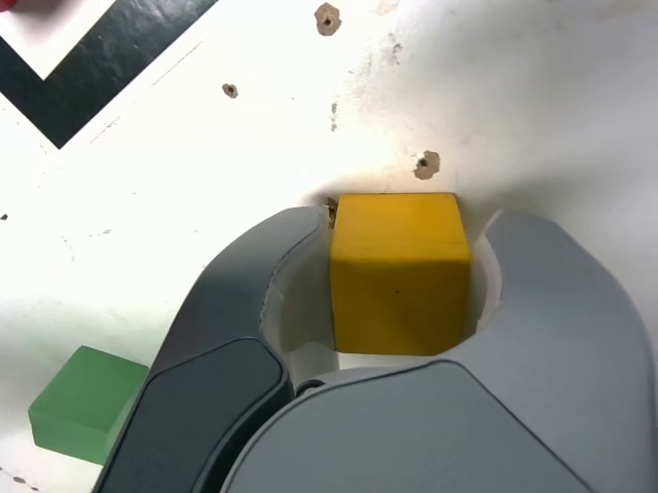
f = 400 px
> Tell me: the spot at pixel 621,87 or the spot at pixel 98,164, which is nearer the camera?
The spot at pixel 621,87
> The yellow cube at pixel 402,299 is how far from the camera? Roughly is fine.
About 12 cm
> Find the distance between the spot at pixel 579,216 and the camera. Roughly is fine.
About 14 cm
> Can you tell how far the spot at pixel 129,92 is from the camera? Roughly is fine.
About 14 cm
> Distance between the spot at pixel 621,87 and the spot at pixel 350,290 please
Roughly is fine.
About 10 cm
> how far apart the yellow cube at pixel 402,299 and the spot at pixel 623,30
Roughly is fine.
About 10 cm
